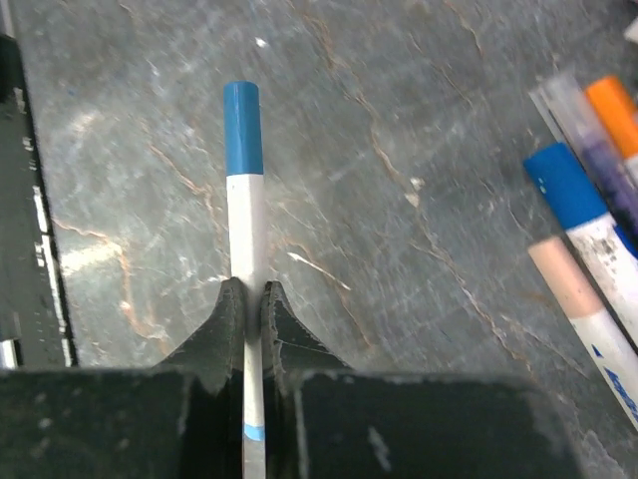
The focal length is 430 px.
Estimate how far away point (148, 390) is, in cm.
3.4
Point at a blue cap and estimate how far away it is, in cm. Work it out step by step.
Pixel: (554, 170)
Edges: (542, 150), (587, 220)
Span in the image = √((587 − 542)² + (220 − 150)²) = 83 px
Real span ≈ 3.0 cm
Distance from the camera = focal length × real span ÷ span in the image = 430 × 3.0 ÷ 83 = 15.5 cm
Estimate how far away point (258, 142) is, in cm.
14.3
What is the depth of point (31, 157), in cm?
27.9
